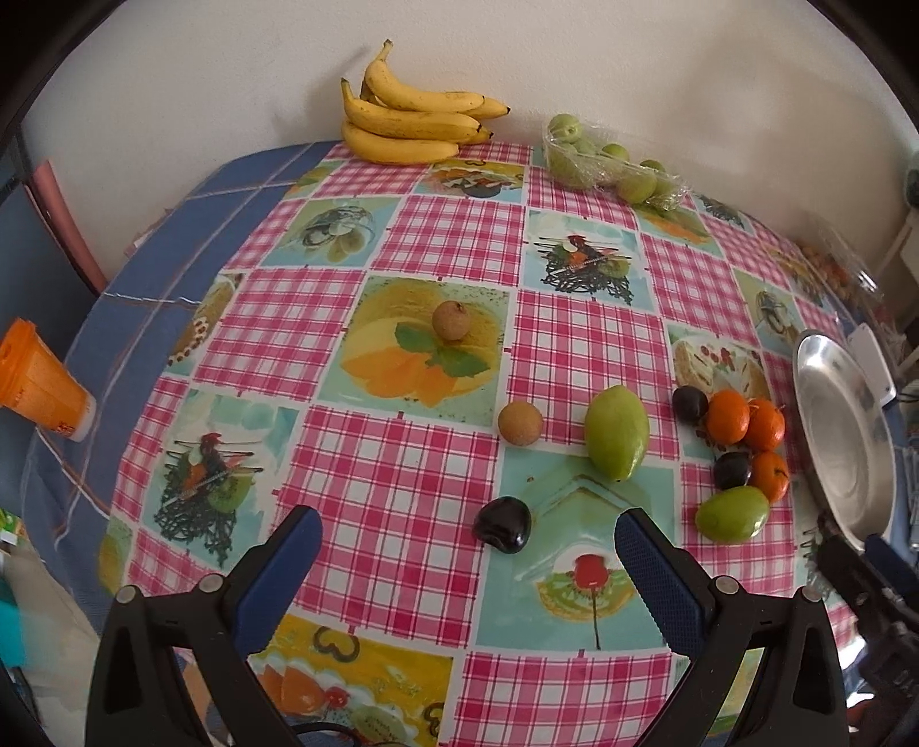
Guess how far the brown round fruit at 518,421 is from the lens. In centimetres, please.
About 18.7 centimetres.
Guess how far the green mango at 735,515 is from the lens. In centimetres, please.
About 15.2 centimetres.
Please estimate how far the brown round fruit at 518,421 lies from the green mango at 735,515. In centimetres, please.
About 14.3 centimetres.
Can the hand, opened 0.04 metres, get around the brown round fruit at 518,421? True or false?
True.
